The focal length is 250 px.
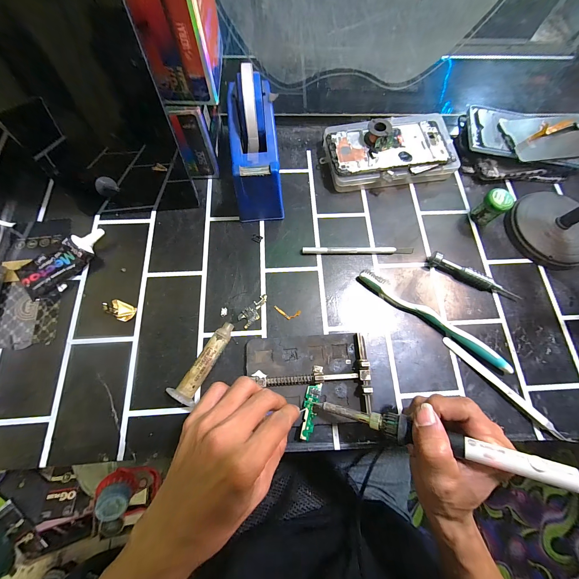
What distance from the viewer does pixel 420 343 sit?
0.289m

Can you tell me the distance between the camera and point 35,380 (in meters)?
0.263

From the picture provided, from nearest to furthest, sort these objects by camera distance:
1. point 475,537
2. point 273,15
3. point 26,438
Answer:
point 475,537 < point 26,438 < point 273,15

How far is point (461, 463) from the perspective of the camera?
0.188m

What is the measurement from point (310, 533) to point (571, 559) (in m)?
1.235

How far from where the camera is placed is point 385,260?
31.9 centimetres

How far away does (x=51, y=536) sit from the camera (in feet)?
2.379

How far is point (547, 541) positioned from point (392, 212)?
4.388 ft

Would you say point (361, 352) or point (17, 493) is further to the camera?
point (17, 493)

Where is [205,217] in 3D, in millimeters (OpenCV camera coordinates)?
(-110, -94, 332)

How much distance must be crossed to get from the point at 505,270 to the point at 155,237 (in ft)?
1.460

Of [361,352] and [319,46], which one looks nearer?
[361,352]

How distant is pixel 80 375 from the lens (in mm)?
269

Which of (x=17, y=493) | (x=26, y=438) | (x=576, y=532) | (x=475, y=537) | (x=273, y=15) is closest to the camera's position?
(x=475, y=537)

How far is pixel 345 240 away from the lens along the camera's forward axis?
0.326m

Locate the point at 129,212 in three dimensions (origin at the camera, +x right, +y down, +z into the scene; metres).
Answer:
(-0.211, -0.102, 0.335)

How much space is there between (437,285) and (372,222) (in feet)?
0.370

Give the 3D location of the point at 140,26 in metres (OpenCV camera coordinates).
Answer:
(-0.120, -0.212, 0.205)

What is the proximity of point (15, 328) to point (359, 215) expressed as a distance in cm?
42.2

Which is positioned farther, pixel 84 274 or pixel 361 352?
pixel 84 274

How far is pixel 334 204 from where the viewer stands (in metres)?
0.346

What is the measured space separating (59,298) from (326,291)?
1.011 ft

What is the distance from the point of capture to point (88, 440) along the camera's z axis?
0.247 m
